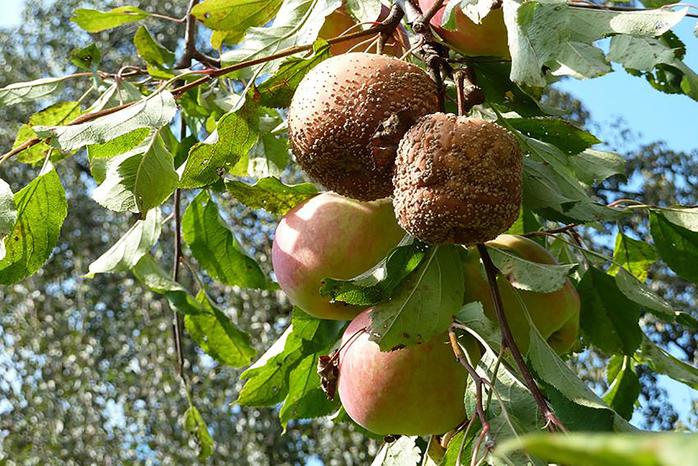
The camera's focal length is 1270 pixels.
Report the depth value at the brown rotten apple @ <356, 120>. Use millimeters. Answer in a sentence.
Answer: The distance between the camera and the brown rotten apple @ <356, 120> comes out to 572 mm.
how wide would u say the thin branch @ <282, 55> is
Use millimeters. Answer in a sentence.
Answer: The real width of the thin branch @ <282, 55> is roughly 3 mm.
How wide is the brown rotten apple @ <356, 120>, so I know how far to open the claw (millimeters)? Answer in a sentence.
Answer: Side to side, the width of the brown rotten apple @ <356, 120> is about 66 mm.
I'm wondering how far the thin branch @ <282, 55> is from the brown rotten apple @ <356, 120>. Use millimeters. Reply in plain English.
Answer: Straight-line distance, the brown rotten apple @ <356, 120> to the thin branch @ <282, 55>: 82 mm.
